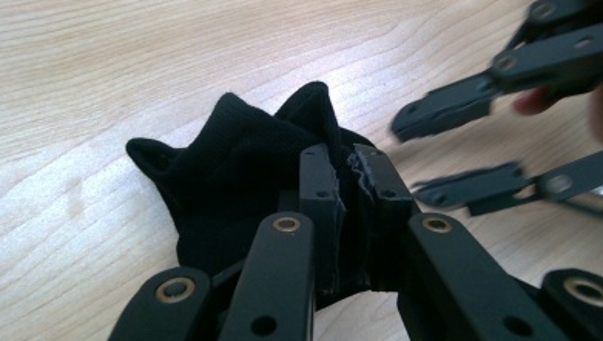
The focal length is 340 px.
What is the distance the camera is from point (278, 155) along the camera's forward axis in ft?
0.34

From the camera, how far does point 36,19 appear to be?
5.74 inches

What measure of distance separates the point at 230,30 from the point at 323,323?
0.484 ft

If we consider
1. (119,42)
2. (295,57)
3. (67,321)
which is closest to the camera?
(67,321)

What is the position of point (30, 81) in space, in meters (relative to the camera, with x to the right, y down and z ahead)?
(-0.113, -0.037, 0.140)

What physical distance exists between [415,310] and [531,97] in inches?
5.31

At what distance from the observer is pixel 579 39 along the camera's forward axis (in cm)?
11.2

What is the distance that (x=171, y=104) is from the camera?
153 millimetres

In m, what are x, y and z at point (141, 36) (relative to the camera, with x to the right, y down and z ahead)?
(-0.075, -0.063, 0.156)

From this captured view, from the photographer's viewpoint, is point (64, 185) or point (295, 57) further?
point (295, 57)

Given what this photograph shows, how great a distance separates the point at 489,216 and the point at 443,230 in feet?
0.45

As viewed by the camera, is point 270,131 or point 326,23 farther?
point 326,23

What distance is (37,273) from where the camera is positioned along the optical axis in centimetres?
12.7

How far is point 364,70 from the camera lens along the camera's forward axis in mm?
185

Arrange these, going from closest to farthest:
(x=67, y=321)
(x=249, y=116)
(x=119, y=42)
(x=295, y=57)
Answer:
(x=249, y=116), (x=67, y=321), (x=119, y=42), (x=295, y=57)

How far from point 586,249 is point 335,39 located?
0.20 meters

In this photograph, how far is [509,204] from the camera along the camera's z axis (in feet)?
0.39

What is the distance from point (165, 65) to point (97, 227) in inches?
3.03

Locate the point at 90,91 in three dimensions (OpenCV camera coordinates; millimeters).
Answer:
(-91, -34, 145)

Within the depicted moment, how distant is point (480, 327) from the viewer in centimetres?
4.6

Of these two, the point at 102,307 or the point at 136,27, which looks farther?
the point at 136,27

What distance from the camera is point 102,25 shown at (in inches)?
6.00

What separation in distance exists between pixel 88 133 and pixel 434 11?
204 millimetres
